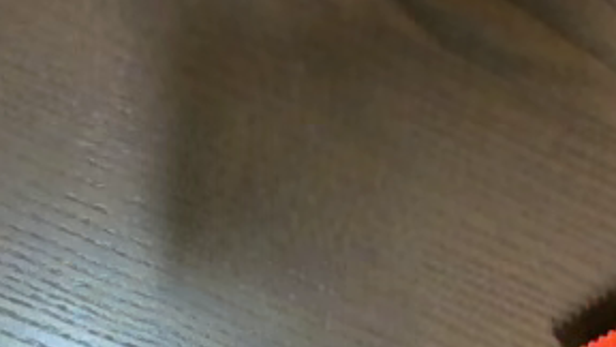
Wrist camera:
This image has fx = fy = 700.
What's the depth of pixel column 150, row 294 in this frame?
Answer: 19 cm.
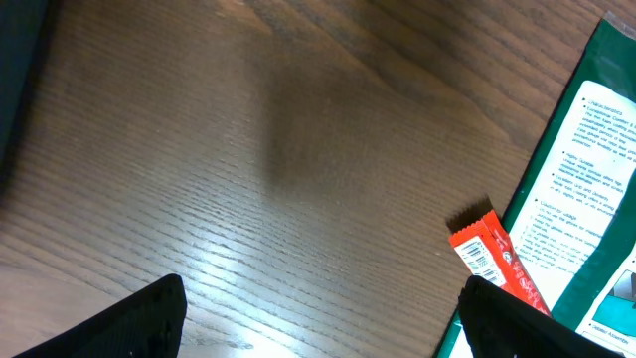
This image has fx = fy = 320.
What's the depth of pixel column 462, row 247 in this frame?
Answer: 19 cm.
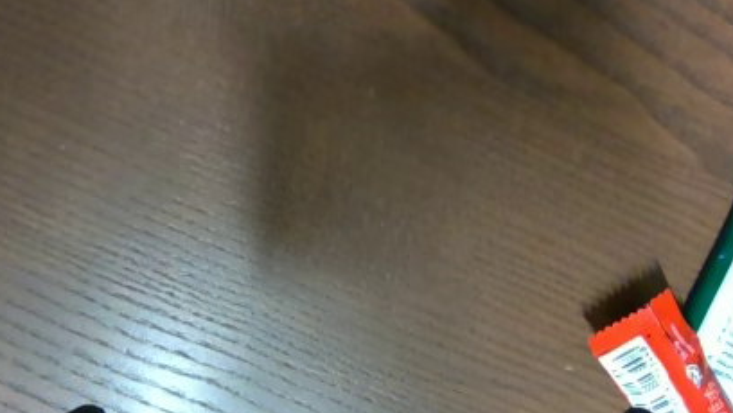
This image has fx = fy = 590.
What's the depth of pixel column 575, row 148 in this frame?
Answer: 20 cm.
